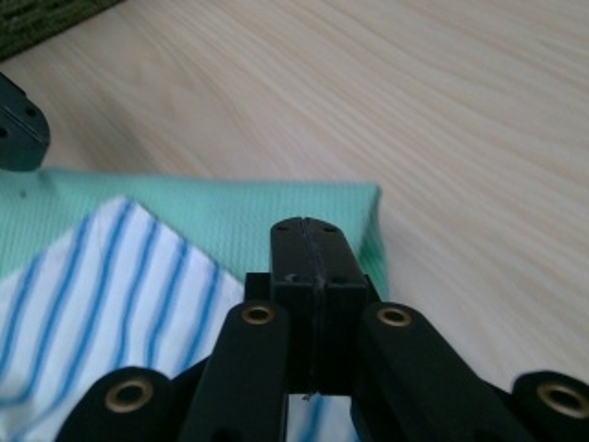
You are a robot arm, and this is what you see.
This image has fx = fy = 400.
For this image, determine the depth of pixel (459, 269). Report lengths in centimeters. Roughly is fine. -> Pixel (459, 269) sits about 17 centimeters away.
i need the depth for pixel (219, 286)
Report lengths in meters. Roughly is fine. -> Its depth is about 0.15 meters.
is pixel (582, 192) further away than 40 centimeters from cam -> No.
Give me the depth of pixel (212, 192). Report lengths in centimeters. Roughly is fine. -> Maybe 16 centimeters.
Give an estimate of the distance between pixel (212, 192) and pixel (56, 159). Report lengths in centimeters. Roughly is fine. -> approx 11 centimeters
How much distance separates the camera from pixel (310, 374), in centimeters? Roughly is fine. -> I'd estimate 7 centimeters.
